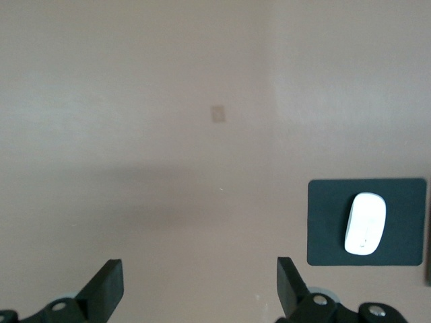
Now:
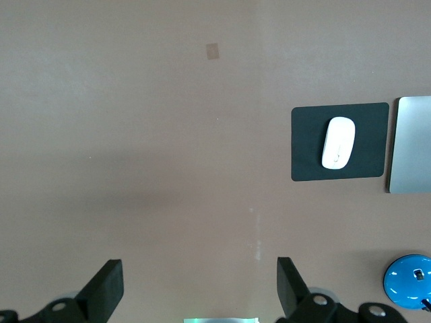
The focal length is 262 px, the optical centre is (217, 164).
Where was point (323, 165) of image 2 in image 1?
[346, 249]
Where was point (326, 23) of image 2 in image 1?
[349, 87]
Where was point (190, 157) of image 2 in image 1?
[188, 230]
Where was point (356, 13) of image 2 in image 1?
[385, 78]
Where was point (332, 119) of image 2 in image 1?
[357, 195]
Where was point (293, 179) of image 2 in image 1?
[309, 263]
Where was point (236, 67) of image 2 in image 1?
[244, 132]
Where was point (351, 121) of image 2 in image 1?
[381, 198]
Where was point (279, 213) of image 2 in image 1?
hidden
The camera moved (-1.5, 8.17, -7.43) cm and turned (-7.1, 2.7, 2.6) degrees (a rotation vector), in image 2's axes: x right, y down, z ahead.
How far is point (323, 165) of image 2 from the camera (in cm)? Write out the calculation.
In image 1: (346, 249)
Lens distortion: small
Without the rotation = (346, 249) rotated by (7.1, -2.7, -2.6) degrees = (330, 208)
Shift in y = 208 - 165 = 43 px
Pixels from centre = 208 - 164 = 44 px
Depth = (focal length * move down - pixels from centre * move ahead) / shift = (262 * 8.17 - 44 * (-7.43)) / 43 = (2140.54 - (-326.92)) / 43 = 2467.46 / 43 = 57.4 cm
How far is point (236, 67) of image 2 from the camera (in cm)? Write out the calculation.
In image 1: (244, 132)
Lens distortion: small
Without the rotation = (244, 132) rotated by (7.1, -2.7, -2.6) degrees = (230, 98)
Shift in y = 98 - 67 = 31 px
Pixels from centre = 98 - 164 = -66 px
Depth = (focal length * move down - pixels from centre * move ahead) / shift = (262 * 8.17 - (-66) * (-7.43)) / 31 = (2140.54 - 490.38) / 31 = 1650.16 / 31 = 53.2 cm
